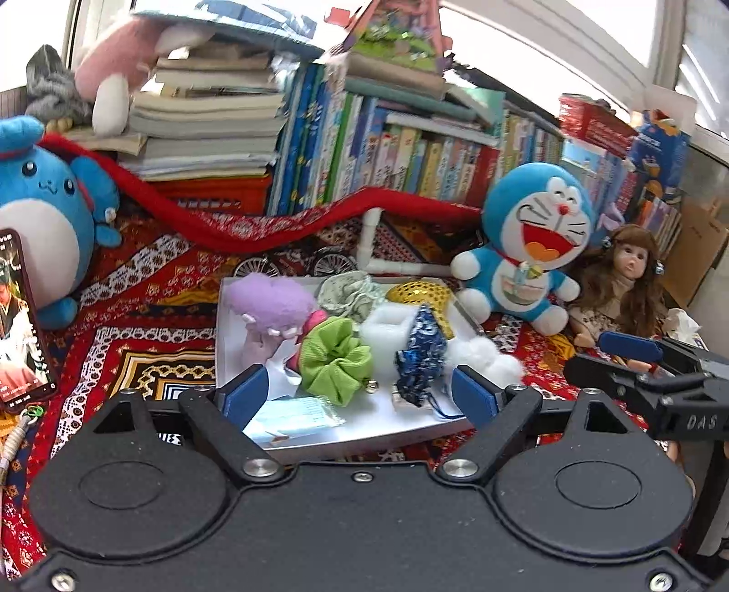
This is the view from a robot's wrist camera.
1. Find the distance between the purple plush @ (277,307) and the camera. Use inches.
11.5 in
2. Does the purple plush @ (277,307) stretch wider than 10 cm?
No
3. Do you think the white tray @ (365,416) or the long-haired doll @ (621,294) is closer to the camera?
The white tray
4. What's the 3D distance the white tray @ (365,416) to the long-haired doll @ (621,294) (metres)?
0.509 m
